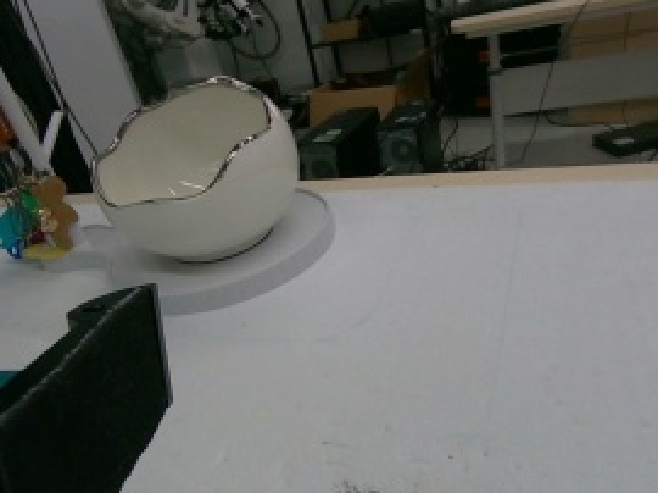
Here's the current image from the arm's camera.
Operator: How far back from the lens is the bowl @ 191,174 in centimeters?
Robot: ~39.9 cm.
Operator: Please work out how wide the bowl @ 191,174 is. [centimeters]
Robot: ~12.9 cm.
